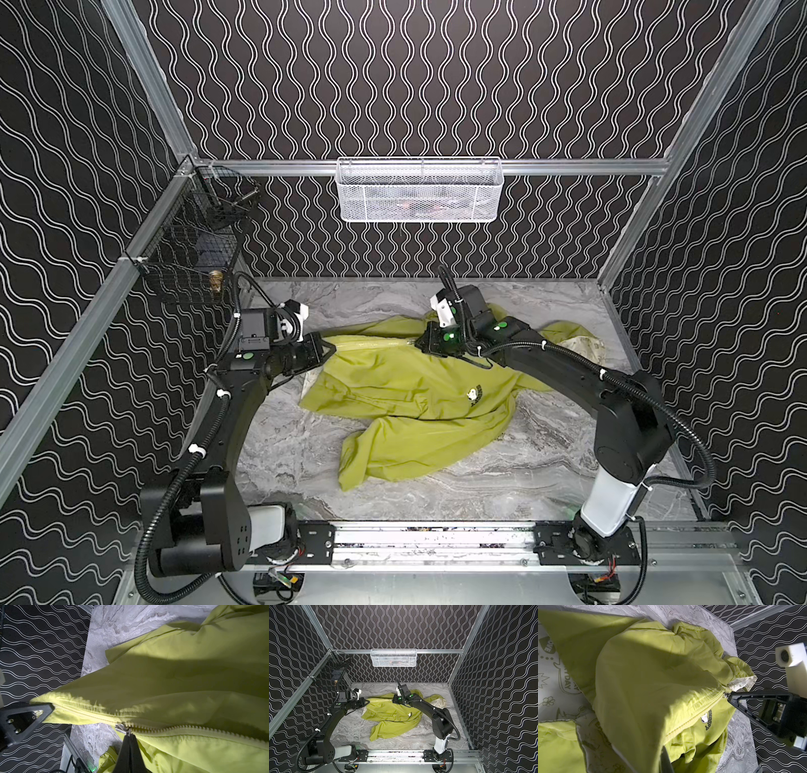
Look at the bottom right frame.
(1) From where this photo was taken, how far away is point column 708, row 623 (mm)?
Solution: 609 mm
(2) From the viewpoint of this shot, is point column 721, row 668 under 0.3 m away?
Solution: No
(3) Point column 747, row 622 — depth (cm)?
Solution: 80.7 cm
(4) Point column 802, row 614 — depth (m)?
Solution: 0.665 m
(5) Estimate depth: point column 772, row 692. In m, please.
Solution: 0.232 m
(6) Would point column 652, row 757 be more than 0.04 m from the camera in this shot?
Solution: Yes
